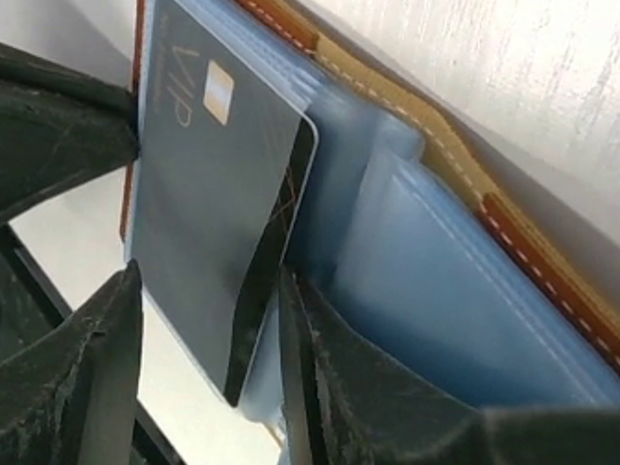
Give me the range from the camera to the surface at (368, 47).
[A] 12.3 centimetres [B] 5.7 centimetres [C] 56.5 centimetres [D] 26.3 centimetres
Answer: [A]
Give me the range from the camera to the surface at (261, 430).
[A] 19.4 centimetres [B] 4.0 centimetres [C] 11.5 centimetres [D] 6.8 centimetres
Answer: [A]
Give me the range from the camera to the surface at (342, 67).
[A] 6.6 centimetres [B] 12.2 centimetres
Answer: [B]
